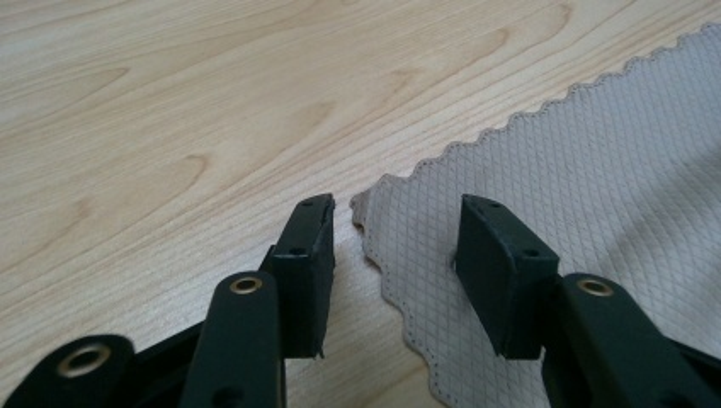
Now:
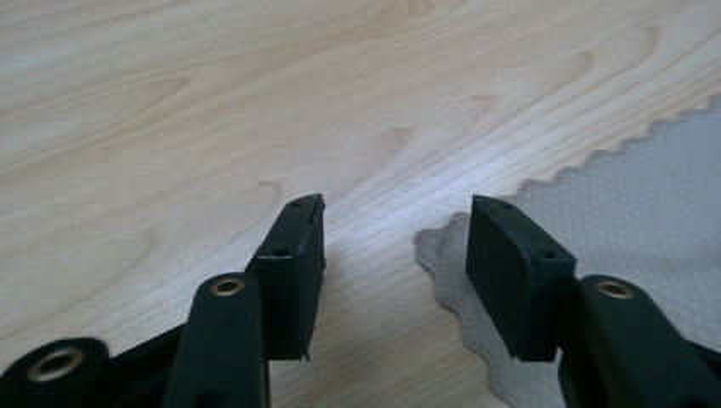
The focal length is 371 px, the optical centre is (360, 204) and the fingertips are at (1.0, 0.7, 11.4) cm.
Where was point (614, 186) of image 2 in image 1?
[534, 143]
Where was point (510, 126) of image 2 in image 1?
[428, 96]
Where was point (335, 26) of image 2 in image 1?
[270, 17]
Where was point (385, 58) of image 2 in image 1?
[314, 42]
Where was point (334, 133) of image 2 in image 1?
[260, 110]
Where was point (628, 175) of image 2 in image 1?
[547, 134]
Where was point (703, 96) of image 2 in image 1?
[610, 62]
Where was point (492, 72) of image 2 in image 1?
[413, 50]
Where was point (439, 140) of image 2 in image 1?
[359, 111]
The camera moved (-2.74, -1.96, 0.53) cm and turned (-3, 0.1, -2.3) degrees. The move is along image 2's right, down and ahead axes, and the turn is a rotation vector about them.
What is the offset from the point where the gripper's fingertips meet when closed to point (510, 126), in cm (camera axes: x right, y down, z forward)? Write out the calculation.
Same point in image 1: (428, 96)
Lens distortion: small
Without the rotation = (428, 96) rotated by (3, -0.1, 2.3) degrees = (433, 78)
Shift in x = 433 - 510 = -77 px
Pixels from centre = 433 - 360 = 73 px
Depth = (focal length * move right - pixels from centre * move ahead) / shift = (371 * (-2.74) - 73 * 0.53) / (-77) = (-1016.54 - 38.69) / (-77) = -1055.23 / (-77) = 13.7 cm
Right of the camera = (x - centre x) * depth / focal length = (510 - 360) * 13.7 / 371 = 5.5 cm
Down from the camera = (y - centre y) * depth / focal length = (126 - 204) * 13.7 / 371 = -2.9 cm
From the fingertips = (right, down, depth) - fingertips = (5.5, -2.9, 13.7) - (1.0, 0.7, 11.4) = (4.5, -3.6, 2.3) cm
If I closed now, would that point be between the fingertips? no
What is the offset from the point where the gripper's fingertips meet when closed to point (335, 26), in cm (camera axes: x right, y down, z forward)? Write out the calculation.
Same point in image 1: (270, 17)
Lens distortion: small
Without the rotation = (270, 17) rotated by (3, -0.1, 2.3) degrees = (275, -12)
Shift in x = 275 - 335 = -60 px
Pixels from centre = 275 - 360 = -85 px
Depth = (focal length * move right - pixels from centre * move ahead) / shift = (371 * (-2.74) - (-85) * 0.53) / (-60) = (-1016.54 - (-45.05)) / (-60) = -971.49 / (-60) = 16.2 cm
Right of the camera = (x - centre x) * depth / focal length = (335 - 360) * 16.2 / 371 = -1.1 cm
Down from the camera = (y - centre y) * depth / focal length = (26 - 204) * 16.2 / 371 = -7.8 cm
From the fingertips = (right, down, depth) - fingertips = (-1.1, -7.8, 16.2) - (1.0, 0.7, 11.4) = (-2.1, -8.5, 4.8) cm
If I closed now, would that point be between the fingertips? no
